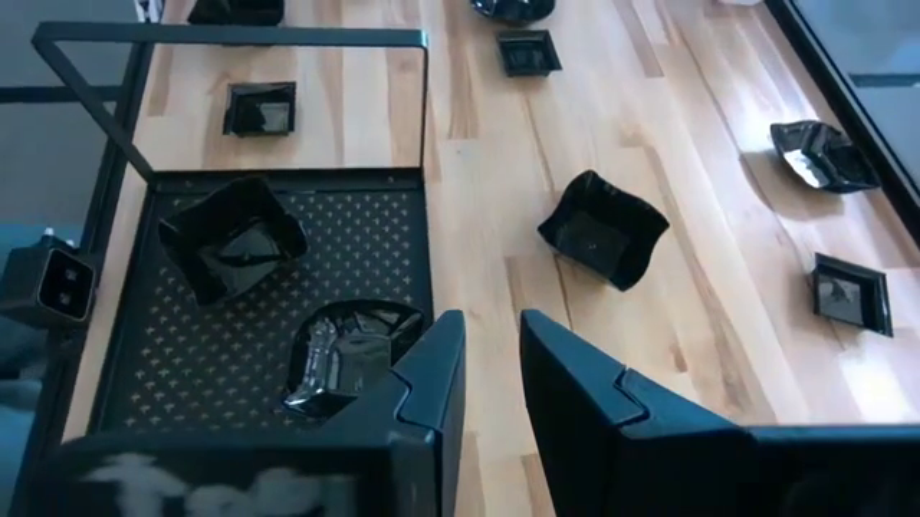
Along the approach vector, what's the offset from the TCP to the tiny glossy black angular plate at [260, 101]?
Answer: roughly 36.4 cm
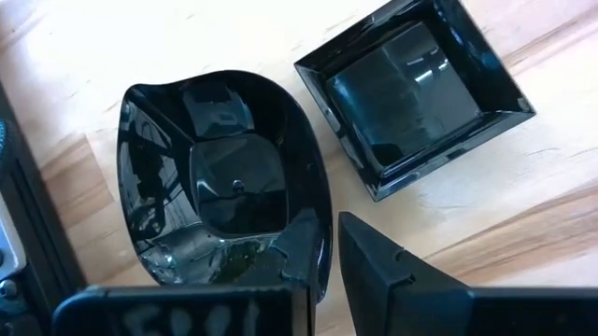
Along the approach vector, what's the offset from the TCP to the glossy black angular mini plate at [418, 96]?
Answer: roughly 2.7 cm
